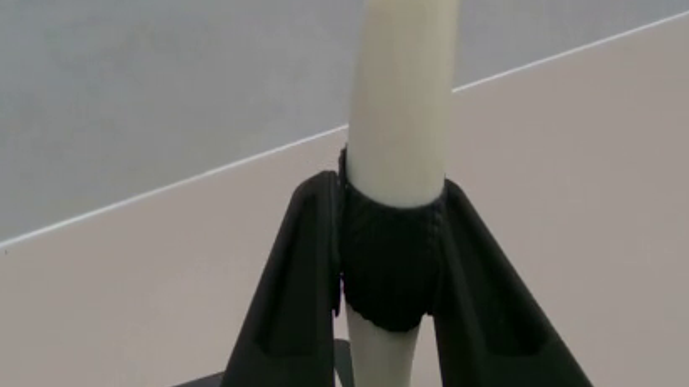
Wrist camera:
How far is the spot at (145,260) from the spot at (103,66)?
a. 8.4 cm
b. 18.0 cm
b.
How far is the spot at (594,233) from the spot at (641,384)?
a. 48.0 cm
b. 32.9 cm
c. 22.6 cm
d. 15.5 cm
d.
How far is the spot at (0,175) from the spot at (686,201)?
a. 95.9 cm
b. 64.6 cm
b.
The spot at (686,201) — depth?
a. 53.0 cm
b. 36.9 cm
a.
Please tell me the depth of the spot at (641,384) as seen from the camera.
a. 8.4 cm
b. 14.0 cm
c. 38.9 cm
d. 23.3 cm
c.
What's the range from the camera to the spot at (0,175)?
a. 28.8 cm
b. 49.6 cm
b.
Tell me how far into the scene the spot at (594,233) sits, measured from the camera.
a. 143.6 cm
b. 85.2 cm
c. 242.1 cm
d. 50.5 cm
d.
